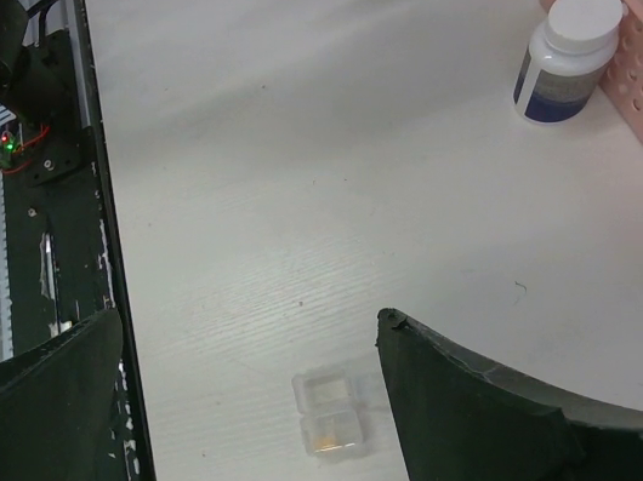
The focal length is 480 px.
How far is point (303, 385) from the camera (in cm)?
35.9
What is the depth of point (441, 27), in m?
0.410
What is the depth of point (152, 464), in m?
0.383
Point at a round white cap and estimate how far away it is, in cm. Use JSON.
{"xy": [585, 17], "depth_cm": 28.4}
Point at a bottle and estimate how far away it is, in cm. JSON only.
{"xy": [574, 44], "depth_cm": 28.6}
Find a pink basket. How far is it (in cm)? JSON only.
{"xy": [622, 80], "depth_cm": 32.4}
